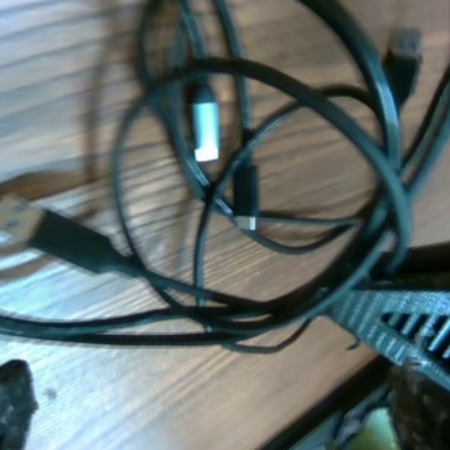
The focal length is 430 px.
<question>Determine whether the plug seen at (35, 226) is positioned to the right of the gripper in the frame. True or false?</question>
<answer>false</answer>
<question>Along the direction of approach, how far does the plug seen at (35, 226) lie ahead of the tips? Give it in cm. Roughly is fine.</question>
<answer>6 cm</answer>
